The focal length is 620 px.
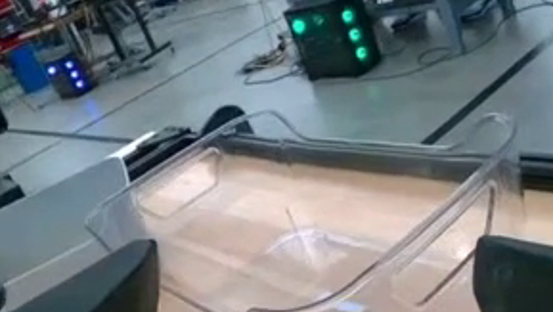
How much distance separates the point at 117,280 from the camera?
87 mm

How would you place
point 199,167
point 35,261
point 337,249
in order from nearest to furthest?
point 337,249 → point 35,261 → point 199,167

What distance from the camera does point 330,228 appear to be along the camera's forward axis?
19.98 inches

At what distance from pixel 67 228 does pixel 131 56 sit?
4767 millimetres

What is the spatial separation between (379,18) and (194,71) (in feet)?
5.692

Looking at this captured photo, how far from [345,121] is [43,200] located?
248.8cm

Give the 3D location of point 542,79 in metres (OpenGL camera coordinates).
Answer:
(1.133, 0.326, -2.663)

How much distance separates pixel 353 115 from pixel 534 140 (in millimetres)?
1015

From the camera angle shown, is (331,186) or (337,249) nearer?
(337,249)

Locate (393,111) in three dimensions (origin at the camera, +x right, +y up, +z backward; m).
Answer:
(0.545, 0.206, -2.926)

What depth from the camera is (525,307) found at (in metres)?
0.091

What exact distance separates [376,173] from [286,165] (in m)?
0.125

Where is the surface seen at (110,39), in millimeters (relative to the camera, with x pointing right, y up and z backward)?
(-1357, 951, -5048)

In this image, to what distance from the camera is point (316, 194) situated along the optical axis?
0.571m

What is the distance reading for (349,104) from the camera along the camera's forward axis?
10.682 ft

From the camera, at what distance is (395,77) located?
3.357 metres

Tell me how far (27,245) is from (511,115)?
86.68 inches

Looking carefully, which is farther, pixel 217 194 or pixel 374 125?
pixel 374 125

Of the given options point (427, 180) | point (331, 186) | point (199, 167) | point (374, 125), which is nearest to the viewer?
point (427, 180)

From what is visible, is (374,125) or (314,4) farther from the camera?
(314,4)

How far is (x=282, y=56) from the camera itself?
4337mm

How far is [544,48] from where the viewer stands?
2.963 meters

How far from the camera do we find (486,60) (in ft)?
10.176
